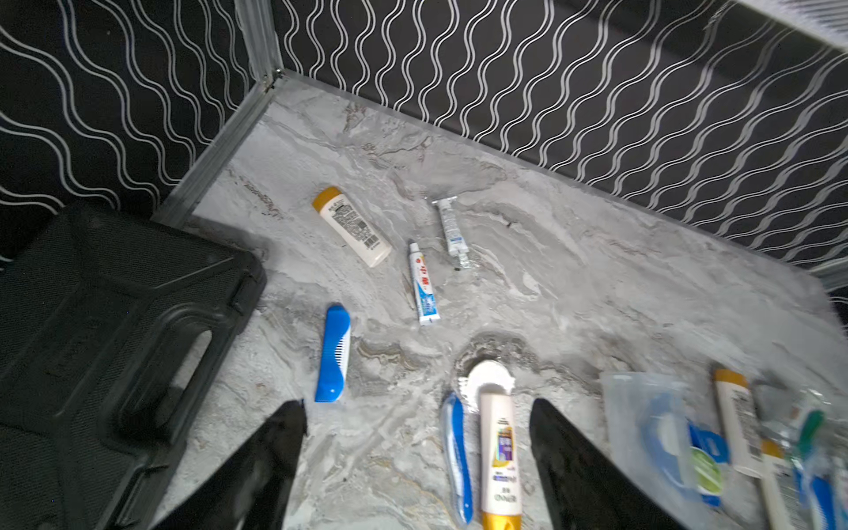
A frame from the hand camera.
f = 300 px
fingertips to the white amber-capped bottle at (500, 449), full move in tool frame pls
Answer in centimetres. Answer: right 8.9 cm, then down 23.4 cm, then forward 13.2 cm
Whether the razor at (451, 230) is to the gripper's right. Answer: yep
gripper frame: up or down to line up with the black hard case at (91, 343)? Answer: down
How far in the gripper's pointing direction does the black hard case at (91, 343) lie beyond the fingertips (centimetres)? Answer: approximately 11.9 cm
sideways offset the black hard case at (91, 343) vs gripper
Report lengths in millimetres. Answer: left 263 mm
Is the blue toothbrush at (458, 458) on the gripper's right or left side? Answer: right
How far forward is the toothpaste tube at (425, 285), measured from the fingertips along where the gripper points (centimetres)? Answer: approximately 26.9 cm
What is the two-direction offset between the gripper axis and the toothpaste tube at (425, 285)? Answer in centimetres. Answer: right 1.0 cm, then down 12.8 cm
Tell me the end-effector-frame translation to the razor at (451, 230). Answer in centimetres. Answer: right 5.0 cm, then down 8.1 cm, then forward 33.4 cm
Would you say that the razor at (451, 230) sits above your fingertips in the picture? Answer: yep
